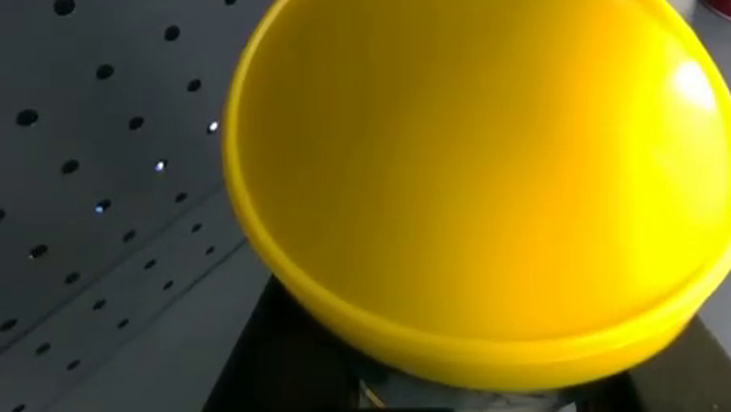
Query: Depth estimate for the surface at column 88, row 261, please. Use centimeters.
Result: 22.3
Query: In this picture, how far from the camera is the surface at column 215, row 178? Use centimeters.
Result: 24.9
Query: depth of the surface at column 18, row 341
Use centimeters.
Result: 22.5
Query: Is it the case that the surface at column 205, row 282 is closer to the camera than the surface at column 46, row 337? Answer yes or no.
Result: No.
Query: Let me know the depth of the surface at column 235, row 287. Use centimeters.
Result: 28.1
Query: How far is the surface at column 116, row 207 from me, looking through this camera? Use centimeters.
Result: 21.6
